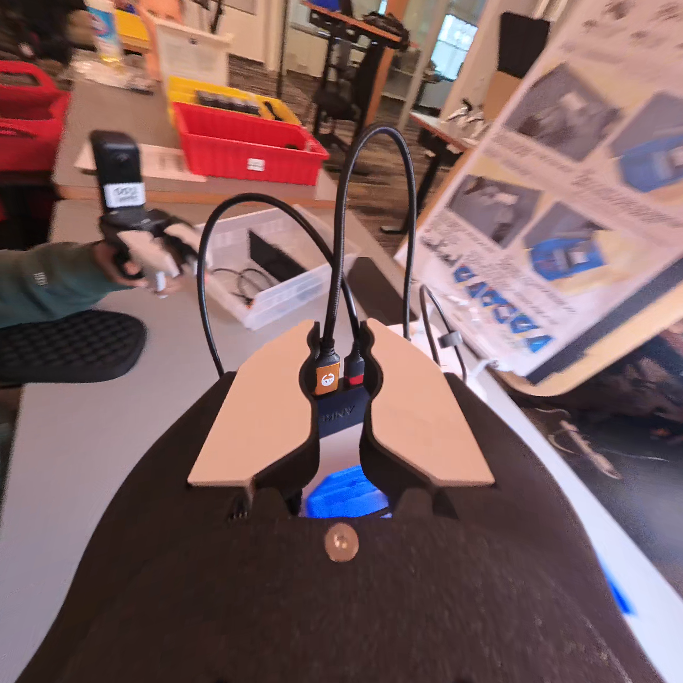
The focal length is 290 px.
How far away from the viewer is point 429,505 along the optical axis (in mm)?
58

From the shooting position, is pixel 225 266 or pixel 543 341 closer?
pixel 543 341

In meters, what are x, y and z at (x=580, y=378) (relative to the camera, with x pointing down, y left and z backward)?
(0.047, -0.302, -0.362)

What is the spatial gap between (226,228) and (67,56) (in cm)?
345.1

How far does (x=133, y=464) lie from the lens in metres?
0.353

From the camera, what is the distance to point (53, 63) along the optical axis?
2386 millimetres

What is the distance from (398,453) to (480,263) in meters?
0.436

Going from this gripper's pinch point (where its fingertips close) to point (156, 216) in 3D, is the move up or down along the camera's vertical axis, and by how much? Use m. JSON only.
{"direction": "up", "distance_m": 0.150}

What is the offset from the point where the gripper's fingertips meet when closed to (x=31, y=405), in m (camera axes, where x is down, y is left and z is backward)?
(0.090, 0.395, -0.221)

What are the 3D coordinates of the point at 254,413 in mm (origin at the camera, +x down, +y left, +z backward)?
(20, 24, -79)

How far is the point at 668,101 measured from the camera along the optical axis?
0.296m

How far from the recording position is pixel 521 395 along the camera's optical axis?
1.700 m

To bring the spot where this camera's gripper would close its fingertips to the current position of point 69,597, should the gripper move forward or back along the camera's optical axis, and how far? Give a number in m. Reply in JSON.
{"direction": "back", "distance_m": 0.098}

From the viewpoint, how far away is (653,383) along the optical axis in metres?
2.084

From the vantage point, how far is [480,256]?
0.431 meters

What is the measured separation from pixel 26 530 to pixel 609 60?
809mm

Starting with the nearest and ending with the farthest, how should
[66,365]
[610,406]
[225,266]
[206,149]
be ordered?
[66,365], [225,266], [206,149], [610,406]

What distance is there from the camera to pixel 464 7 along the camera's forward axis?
14.471 feet

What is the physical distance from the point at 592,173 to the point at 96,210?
90.8 cm

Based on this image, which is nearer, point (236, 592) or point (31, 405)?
point (236, 592)

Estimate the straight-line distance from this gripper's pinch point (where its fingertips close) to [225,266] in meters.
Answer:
0.569

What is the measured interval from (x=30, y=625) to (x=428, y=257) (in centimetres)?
62.4

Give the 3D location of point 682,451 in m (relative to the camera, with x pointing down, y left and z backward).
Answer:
(0.544, -1.687, -1.419)

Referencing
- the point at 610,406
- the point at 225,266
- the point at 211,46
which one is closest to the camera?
the point at 225,266

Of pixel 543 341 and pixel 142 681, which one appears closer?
pixel 142 681

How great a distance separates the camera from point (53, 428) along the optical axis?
35.6cm

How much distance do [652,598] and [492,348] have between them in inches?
16.63
